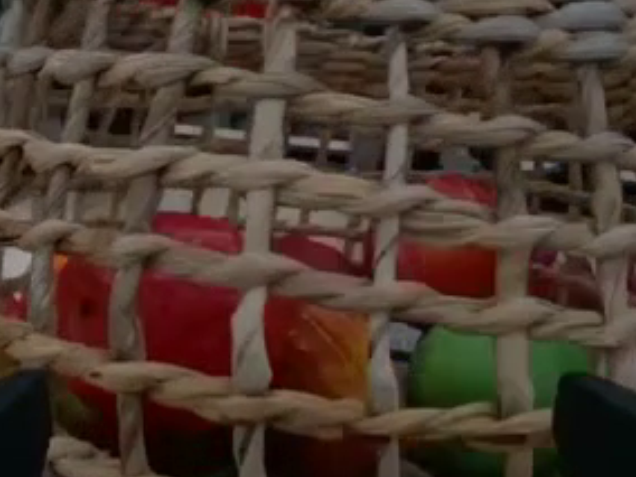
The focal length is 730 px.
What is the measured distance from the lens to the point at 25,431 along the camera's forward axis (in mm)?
90

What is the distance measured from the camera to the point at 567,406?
0.355ft

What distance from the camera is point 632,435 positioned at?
92 millimetres

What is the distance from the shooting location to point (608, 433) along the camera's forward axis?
0.097 metres

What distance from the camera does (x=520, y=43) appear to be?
0.446ft

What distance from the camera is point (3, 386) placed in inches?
3.62

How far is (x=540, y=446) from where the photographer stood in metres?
0.119
